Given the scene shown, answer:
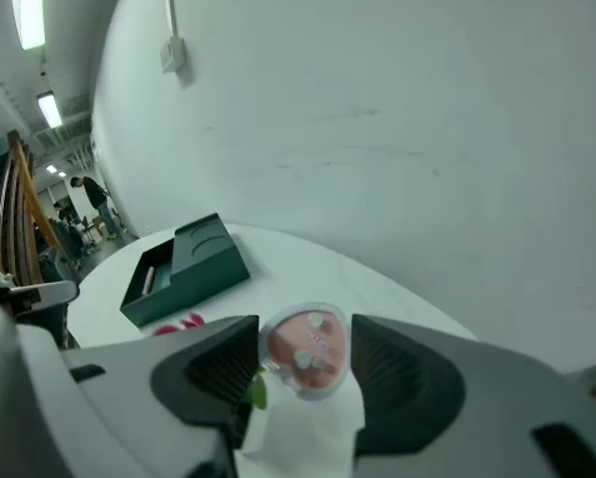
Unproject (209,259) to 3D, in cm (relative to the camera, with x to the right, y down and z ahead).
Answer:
(-16.3, 3.9, 33.1)

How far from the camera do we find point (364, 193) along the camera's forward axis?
337mm

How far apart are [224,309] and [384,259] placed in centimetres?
33.2

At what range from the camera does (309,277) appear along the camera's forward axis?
1.164 feet

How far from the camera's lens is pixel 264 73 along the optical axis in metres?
0.302

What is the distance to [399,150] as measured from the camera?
0.263m

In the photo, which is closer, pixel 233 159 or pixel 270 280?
pixel 270 280

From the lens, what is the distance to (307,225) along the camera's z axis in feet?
1.505

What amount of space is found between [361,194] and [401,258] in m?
0.154

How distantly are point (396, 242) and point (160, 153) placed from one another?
1.024 m

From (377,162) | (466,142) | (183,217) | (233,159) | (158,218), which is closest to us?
(466,142)

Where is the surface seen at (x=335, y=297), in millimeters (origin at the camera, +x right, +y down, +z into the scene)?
(61, 97, 304)

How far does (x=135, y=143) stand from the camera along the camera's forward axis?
2.991ft

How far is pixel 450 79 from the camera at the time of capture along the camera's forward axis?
164mm

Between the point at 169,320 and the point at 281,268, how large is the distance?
249mm

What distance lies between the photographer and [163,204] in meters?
1.049

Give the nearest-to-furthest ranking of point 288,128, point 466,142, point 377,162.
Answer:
point 466,142 < point 377,162 < point 288,128

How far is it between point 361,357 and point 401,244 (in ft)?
1.019

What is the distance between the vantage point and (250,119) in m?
0.383

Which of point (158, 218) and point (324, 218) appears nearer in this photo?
point (324, 218)

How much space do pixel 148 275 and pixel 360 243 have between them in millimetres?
540

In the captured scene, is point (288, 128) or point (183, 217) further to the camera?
point (183, 217)

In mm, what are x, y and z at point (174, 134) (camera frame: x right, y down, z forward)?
(-482, -395, 593)
